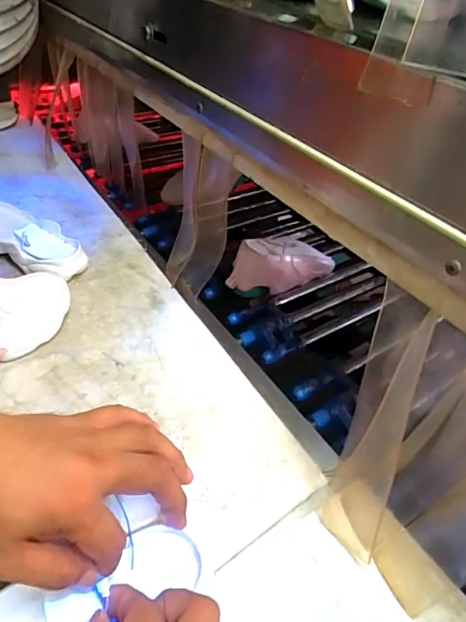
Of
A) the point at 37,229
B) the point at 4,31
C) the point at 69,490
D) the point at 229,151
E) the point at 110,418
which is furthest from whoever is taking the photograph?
the point at 4,31

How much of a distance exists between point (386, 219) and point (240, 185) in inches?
23.05

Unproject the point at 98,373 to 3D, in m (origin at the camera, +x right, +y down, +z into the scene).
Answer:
(-0.140, 0.064, 0.473)

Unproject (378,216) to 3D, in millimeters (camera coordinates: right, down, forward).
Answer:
(104, -68, 329)

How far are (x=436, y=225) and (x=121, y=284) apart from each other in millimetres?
396

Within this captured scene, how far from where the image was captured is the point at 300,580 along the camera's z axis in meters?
0.360

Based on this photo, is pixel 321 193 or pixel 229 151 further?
pixel 229 151

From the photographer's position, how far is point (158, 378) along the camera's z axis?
47.9 cm

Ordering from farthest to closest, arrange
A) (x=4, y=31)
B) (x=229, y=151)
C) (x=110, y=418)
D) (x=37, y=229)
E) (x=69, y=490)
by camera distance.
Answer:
(x=4, y=31) > (x=37, y=229) > (x=229, y=151) > (x=110, y=418) > (x=69, y=490)

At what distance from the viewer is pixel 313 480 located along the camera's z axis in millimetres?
423

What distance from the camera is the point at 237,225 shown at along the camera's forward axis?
847mm

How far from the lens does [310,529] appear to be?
38.6 centimetres

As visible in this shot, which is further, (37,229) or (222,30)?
(37,229)

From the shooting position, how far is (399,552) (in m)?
0.379

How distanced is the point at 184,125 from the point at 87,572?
0.435 meters

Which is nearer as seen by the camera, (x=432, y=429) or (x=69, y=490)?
(x=69, y=490)

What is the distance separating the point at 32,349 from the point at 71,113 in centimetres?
80.1

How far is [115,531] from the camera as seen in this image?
293 mm

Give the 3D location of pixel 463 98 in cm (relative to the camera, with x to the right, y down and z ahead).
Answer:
(18.7, -17.4, 37.1)

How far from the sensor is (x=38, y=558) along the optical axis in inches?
10.78

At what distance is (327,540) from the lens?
1.246 feet

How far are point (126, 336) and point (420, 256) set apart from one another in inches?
12.79

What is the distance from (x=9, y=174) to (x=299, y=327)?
0.569 m
